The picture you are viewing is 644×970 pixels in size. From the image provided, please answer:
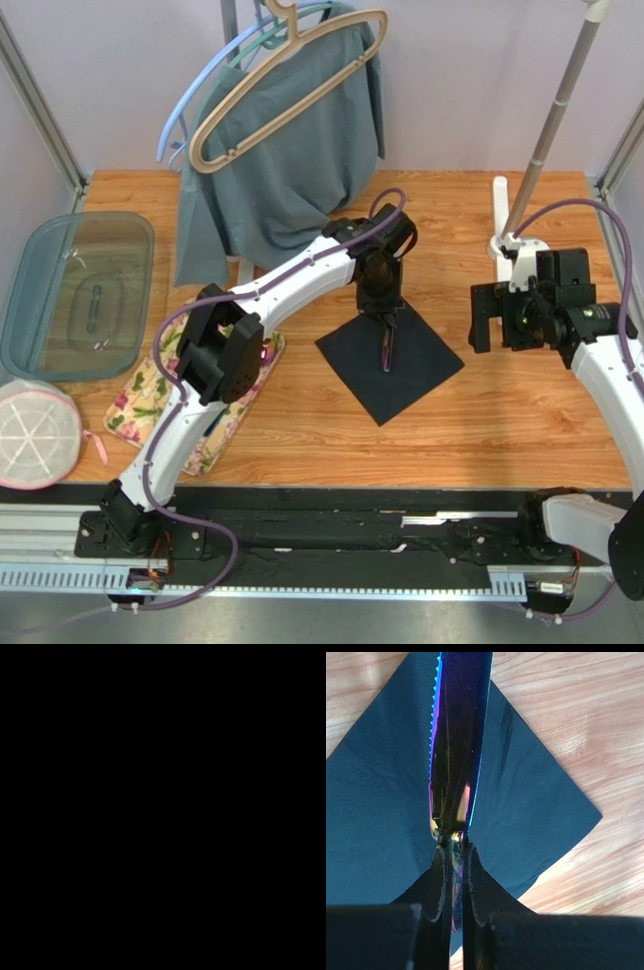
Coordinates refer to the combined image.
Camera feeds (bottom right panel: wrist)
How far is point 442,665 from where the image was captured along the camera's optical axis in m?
0.110

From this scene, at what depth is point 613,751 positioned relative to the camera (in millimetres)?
214

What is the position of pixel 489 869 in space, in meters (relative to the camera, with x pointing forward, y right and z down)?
(0.232, 0.003, 0.047)

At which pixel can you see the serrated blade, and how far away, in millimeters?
(456, 751), 120 millimeters

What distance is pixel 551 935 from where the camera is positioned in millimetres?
32

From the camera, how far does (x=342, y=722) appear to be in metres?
0.134

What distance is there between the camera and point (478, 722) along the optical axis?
0.391ft

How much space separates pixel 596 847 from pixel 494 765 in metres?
0.147

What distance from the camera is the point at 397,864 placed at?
0.194m

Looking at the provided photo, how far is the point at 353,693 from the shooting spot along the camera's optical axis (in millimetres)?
129

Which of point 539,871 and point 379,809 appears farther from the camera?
point 539,871

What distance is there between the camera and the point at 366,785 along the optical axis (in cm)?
15.5

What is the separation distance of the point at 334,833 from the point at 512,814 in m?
0.118

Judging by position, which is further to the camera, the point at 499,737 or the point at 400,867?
the point at 400,867

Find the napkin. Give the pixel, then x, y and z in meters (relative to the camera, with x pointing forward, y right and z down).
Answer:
[353, 831], at (0.167, -0.080, 0.012)

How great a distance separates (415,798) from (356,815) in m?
0.036

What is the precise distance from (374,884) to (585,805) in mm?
170

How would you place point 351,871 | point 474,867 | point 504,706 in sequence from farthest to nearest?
point 351,871 > point 504,706 > point 474,867

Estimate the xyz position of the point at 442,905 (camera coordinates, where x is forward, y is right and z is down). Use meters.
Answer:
(0.072, -0.011, 0.024)
